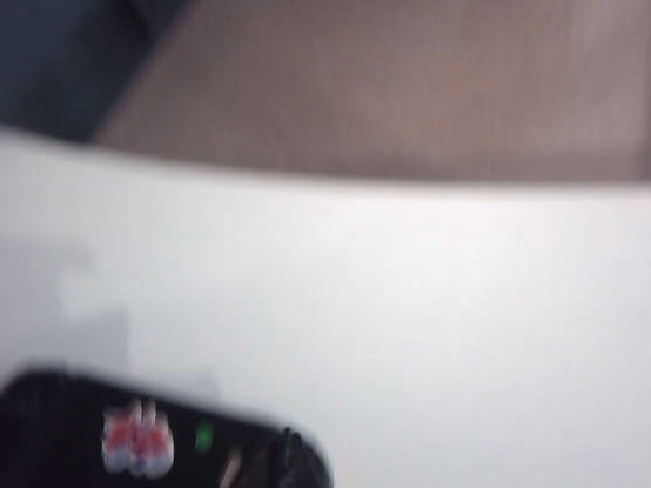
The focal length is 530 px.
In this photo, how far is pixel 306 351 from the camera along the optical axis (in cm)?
33.1

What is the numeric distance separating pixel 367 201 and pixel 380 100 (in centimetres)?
116.0

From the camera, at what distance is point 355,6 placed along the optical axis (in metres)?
1.739

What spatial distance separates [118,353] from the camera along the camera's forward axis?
36.6 cm

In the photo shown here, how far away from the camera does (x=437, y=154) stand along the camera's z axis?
4.342 feet

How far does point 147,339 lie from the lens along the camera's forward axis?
1.200 feet

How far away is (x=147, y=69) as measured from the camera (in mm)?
1835

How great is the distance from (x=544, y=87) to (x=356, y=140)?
1.609 ft

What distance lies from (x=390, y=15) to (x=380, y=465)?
1.618 m

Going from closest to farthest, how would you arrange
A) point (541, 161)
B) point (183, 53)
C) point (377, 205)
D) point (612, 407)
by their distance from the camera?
point (612, 407), point (377, 205), point (541, 161), point (183, 53)

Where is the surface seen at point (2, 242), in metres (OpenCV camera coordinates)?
(-0.270, -0.001, 0.454)

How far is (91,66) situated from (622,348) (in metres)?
1.732

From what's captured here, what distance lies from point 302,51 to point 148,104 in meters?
0.520

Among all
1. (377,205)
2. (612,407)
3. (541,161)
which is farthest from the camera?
(541,161)

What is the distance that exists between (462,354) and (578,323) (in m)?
0.066

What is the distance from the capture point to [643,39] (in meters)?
1.353

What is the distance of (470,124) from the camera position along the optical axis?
4.425ft

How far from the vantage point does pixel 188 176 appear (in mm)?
443

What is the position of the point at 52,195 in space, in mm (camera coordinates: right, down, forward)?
(-237, -42, 471)

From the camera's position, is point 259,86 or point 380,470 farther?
point 259,86

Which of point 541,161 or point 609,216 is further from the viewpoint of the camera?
point 541,161

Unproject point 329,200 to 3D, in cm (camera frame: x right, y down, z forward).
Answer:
(0.3, -3.2, 39.2)
